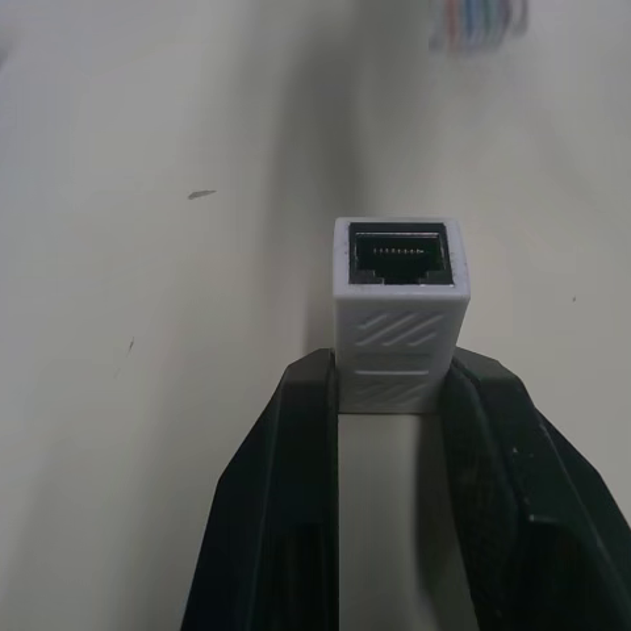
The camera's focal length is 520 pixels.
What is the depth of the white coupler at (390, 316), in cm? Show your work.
Real size ≈ 1.9 cm
Opposite edges: (335, 316), (463, 316)
Size in pixels = 463 - 335 = 128 px
Distance from the camera = focal length · real size / size in pixels = 520 · 1.9 / 128 = 7.7 cm
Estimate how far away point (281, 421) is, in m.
0.071
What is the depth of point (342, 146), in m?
0.151
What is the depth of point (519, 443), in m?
0.066
